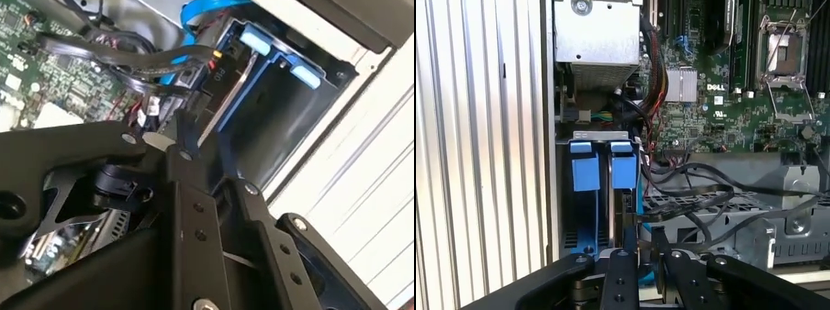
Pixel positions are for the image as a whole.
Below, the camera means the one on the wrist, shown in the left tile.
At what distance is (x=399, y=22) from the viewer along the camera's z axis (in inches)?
6.72

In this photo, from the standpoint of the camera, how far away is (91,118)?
351mm

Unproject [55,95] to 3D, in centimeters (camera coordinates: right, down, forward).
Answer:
(-14.7, -5.7, 34.3)

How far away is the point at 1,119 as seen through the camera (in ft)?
1.164

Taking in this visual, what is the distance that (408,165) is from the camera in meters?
0.372

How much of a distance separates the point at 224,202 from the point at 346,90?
0.341 ft

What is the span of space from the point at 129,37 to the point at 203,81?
147 mm

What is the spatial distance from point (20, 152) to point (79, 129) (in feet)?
0.078

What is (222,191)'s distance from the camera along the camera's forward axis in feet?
0.413

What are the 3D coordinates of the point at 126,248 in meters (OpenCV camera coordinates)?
(-0.018, 0.021, 0.080)

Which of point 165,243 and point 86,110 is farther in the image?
point 86,110

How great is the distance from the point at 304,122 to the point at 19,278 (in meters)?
0.182

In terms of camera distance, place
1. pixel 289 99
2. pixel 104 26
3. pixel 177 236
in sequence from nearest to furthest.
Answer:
pixel 177 236 → pixel 289 99 → pixel 104 26

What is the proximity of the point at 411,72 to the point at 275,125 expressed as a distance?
0.165 m

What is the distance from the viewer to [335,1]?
0.168 meters

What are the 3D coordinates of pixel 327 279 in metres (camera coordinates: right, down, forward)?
(0.034, 0.035, 0.104)

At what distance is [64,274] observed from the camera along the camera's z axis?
0.221 feet

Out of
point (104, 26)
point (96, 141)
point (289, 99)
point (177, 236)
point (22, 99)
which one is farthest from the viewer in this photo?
point (22, 99)

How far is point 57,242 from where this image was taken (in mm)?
400

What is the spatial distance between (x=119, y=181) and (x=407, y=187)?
35.8cm

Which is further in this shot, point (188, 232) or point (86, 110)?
point (86, 110)

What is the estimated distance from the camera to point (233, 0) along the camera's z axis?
0.176m

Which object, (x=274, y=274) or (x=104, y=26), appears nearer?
(x=274, y=274)
